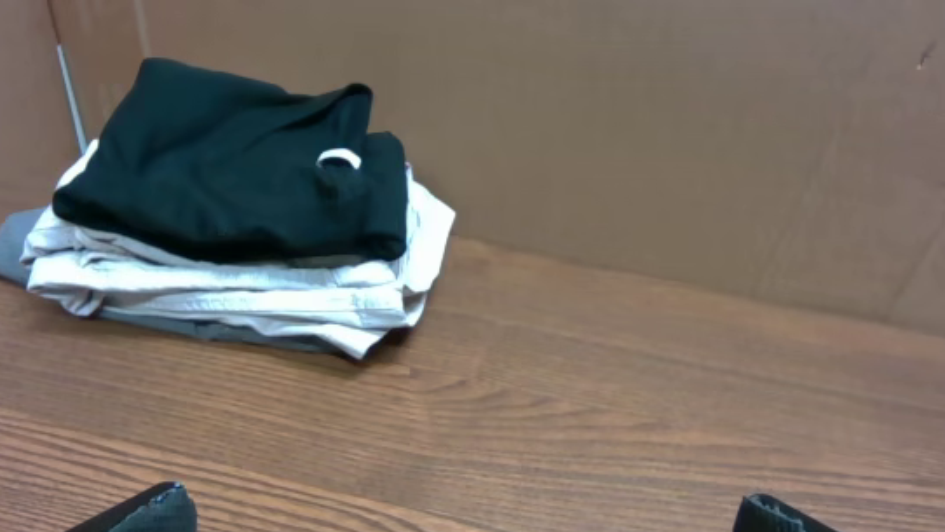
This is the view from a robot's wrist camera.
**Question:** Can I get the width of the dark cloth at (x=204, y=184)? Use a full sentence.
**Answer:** For the dark cloth at (x=204, y=184), the width is 0.212 m.

